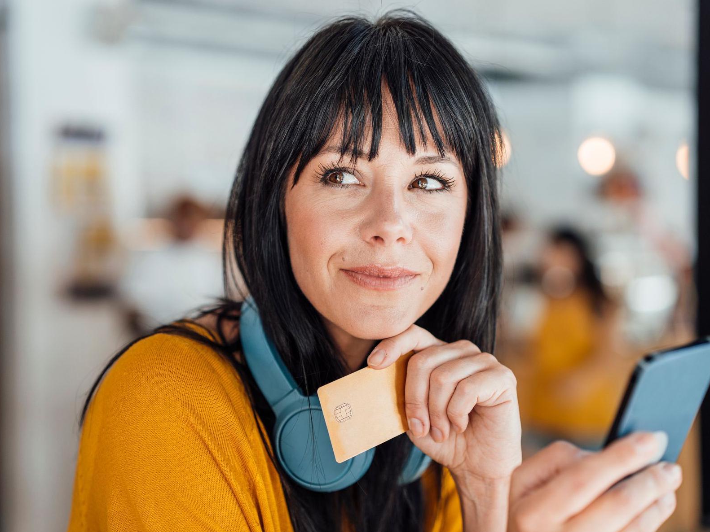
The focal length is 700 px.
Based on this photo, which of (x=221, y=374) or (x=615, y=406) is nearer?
(x=221, y=374)

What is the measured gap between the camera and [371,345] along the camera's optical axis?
1169 mm

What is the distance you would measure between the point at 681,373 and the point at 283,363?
0.52 metres

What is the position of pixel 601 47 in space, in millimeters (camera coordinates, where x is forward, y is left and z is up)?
(6241, -2188, 1942)

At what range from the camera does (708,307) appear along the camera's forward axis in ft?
4.21

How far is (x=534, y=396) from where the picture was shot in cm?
353

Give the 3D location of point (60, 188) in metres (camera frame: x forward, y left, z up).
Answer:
(3.36, 1.40, 0.37)

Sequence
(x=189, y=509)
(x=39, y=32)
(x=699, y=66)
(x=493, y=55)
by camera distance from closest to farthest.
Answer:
1. (x=189, y=509)
2. (x=699, y=66)
3. (x=39, y=32)
4. (x=493, y=55)

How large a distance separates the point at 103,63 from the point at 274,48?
8.92 ft

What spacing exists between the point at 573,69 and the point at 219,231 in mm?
3789

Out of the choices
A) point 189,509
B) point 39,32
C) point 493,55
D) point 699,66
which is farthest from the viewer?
point 493,55

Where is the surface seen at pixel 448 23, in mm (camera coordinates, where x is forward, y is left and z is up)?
(5123, -680, 1770)

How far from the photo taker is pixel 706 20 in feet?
4.11

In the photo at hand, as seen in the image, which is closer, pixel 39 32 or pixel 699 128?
pixel 699 128

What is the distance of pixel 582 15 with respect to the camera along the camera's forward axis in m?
5.48

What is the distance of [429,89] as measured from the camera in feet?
3.16

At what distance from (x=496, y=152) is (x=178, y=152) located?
5750mm

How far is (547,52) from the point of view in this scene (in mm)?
6418

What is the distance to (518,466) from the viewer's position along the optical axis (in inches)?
40.8

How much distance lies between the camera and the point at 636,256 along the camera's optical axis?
7520 mm

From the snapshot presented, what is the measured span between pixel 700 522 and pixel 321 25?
112cm

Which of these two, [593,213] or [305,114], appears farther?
[593,213]

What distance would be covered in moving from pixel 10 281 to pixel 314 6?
2769mm
